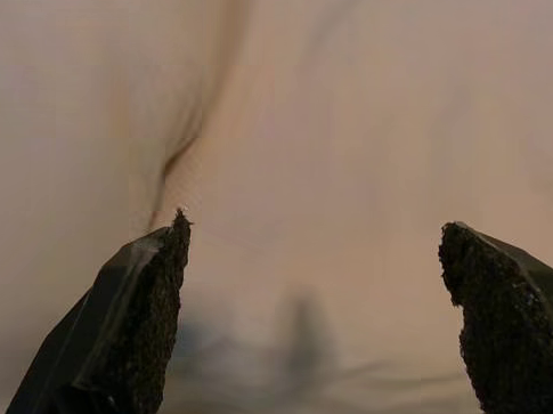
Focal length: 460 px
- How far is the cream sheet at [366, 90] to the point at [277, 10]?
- 90 mm
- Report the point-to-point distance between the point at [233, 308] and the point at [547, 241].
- 178 mm
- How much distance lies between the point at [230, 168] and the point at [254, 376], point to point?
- 115 mm
